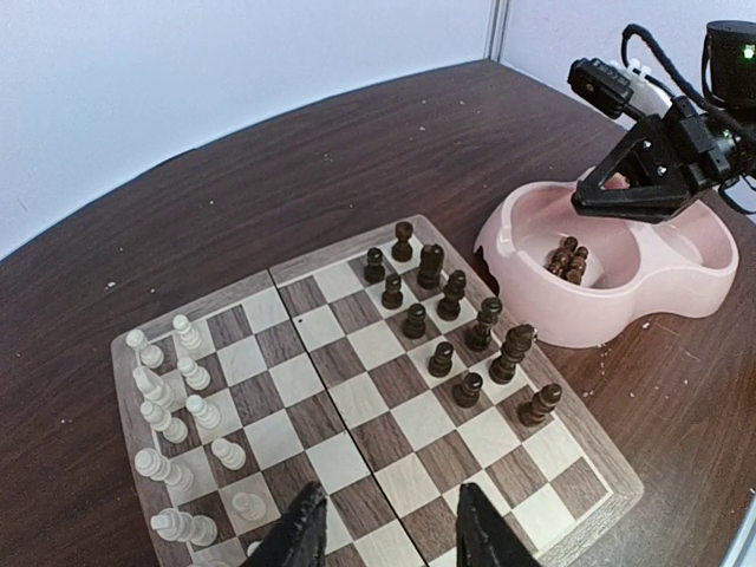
Question: how much left or right till im lined up with the board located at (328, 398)
I need it in cm. No need to be exact. Use a full sentence.
Answer: The left/right gap between the gripper fingers and the board measures 4 cm left.

Question: Tell me if the tool tip is pointed at the dark pawn located at (466, 392) with no more than 4 cm of miss.
Answer: no

Question: Would you say the pink double bowl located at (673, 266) is left or right of the gripper? Use a full sentence.
Answer: The lateral correction needed for the pink double bowl is to the right.

Question: What's the approach-axis offset to the board from the fingertips in cm? No need to be exact. Use a full sentence.
Answer: The remaining forward travel before the fingers are even with the board is 13 cm.

